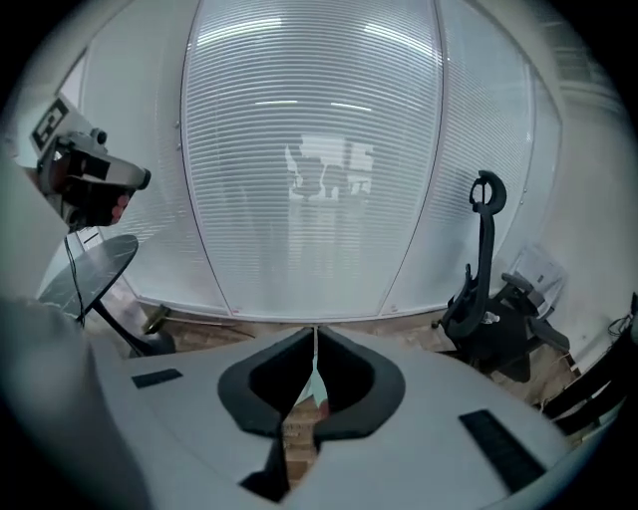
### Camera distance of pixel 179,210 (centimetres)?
Roughly 55.7 cm

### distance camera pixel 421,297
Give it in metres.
Roughly 0.992 m

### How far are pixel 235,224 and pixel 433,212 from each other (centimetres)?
Roughly 96.1 cm

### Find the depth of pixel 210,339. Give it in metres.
Roughly 0.816 m

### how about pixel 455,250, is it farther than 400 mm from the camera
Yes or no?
Yes

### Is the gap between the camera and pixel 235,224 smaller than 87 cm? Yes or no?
Yes

